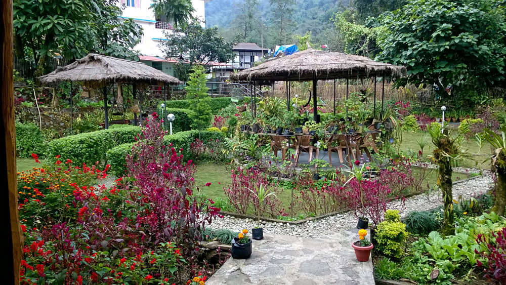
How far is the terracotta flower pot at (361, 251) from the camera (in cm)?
370.5
